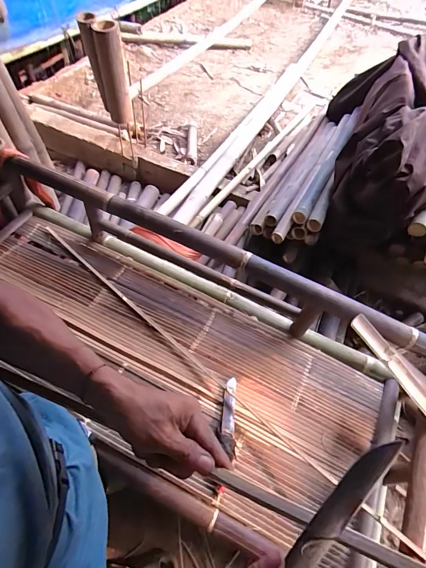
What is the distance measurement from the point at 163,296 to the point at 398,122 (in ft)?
3.344

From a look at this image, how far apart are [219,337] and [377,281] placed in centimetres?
91.1

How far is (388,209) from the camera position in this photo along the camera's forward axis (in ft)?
3.955

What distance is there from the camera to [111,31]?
124.7 centimetres

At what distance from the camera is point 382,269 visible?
156.3 centimetres

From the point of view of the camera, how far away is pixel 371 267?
1.567 meters

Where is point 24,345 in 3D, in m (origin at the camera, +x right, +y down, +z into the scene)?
(-0.207, 0.067, 0.373)

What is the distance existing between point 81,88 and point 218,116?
92.4 cm

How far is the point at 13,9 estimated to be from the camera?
5.359 feet

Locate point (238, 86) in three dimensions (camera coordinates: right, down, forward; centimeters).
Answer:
(18.3, -140.1, 240.6)

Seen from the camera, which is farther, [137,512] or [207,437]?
[137,512]

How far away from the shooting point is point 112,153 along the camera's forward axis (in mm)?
1853

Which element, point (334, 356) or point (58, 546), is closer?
point (58, 546)

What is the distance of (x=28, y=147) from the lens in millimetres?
1478

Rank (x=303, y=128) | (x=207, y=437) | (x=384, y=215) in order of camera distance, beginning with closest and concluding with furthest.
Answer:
1. (x=207, y=437)
2. (x=384, y=215)
3. (x=303, y=128)

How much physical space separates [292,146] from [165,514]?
182.3cm

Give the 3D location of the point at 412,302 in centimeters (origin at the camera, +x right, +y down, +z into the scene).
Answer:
(95.0, 8.7, 162.2)

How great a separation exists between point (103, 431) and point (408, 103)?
59.44 inches

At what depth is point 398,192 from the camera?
45.58 inches

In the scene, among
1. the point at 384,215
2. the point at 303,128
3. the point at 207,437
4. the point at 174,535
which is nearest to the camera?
the point at 207,437

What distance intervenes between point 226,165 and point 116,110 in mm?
629

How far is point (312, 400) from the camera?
107.8 centimetres

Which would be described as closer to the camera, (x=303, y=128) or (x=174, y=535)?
(x=174, y=535)
